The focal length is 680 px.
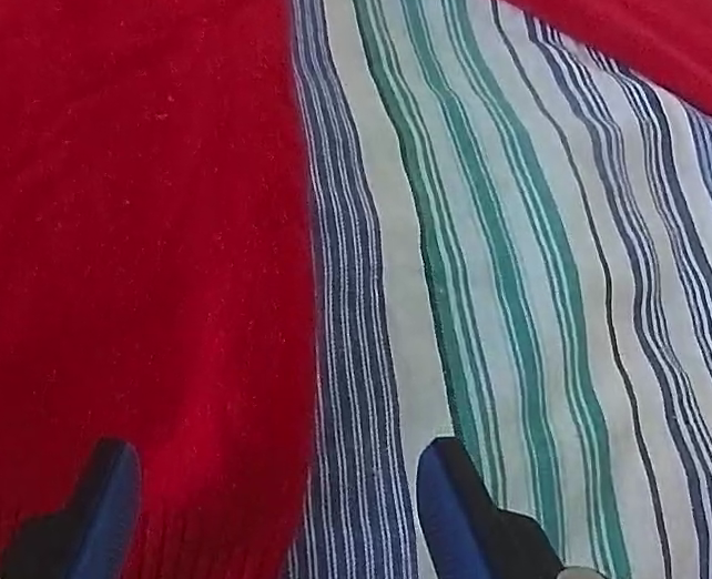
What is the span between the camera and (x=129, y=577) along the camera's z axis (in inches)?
5.41

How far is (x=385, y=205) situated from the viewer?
8.23 inches

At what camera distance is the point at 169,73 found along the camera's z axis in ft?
0.648

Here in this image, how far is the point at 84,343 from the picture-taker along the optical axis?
0.158 meters

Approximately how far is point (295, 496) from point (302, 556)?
1.6cm

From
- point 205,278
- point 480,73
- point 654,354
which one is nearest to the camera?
point 205,278

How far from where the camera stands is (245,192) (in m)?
0.189

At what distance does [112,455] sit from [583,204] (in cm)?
18.6

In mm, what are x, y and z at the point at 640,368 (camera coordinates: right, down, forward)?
(93, 26, 209)

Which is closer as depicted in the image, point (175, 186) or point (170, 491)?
point (170, 491)

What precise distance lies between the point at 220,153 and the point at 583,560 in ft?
0.514

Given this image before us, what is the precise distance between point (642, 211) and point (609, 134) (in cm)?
3.4

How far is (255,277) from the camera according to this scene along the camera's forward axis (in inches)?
6.98

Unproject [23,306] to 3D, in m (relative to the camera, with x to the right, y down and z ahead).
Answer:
(-0.082, 0.005, 0.157)

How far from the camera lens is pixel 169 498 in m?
0.147

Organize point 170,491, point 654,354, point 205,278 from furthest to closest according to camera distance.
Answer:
point 654,354, point 205,278, point 170,491

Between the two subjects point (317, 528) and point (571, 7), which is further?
point (571, 7)

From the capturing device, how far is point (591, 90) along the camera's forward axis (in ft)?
0.860

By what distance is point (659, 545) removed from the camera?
0.602 ft

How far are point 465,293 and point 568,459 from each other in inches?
2.31

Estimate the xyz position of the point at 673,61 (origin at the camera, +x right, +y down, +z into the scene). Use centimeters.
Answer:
(15.2, -10.5, 28.5)

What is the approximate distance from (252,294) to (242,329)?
0.42 inches

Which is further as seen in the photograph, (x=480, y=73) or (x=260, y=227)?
(x=480, y=73)
